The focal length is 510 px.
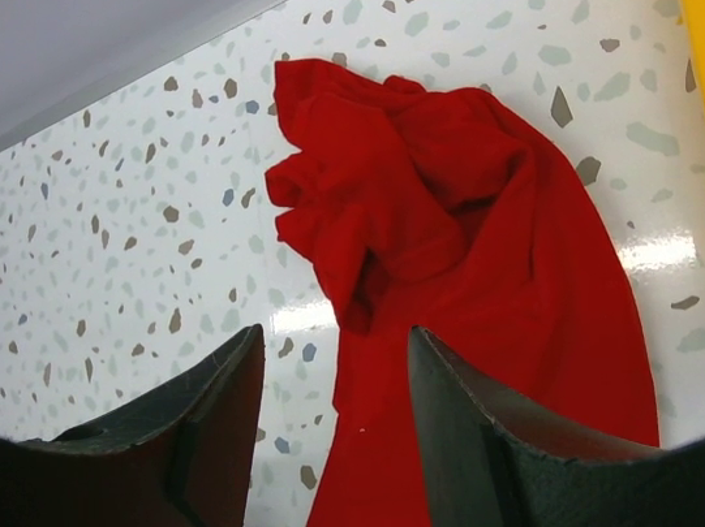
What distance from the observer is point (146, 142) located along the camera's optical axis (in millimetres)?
506

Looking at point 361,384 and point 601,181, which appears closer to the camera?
point 601,181

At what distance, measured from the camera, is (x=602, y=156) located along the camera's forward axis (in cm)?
32.0

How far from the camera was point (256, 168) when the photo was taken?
44.2 cm

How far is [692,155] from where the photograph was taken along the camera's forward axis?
0.299m

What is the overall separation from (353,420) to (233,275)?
163 millimetres

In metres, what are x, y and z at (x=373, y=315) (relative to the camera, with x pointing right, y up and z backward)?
(0.015, -0.038, -0.374)

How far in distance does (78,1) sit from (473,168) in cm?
38.2

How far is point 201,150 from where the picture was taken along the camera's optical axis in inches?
18.58

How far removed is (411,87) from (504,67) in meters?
0.064

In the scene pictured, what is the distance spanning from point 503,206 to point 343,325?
13.5 cm

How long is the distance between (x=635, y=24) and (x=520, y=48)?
6.7 cm

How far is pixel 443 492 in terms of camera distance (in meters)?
0.100

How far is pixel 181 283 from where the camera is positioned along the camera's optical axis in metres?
0.473

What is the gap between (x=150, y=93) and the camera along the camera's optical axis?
0.508 meters

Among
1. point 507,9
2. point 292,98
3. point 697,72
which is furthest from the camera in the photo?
point 292,98

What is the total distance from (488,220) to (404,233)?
2.03 inches

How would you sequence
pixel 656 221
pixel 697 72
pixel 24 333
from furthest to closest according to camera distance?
pixel 24 333 > pixel 656 221 > pixel 697 72

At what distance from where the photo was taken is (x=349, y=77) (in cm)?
38.3

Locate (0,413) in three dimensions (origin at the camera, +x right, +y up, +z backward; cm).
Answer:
(-42.6, -18.1, -59.8)

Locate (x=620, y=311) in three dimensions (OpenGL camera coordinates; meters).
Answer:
(0.158, -0.028, -0.304)

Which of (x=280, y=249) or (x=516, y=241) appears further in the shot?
(x=280, y=249)

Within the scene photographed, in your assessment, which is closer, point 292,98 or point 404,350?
point 404,350
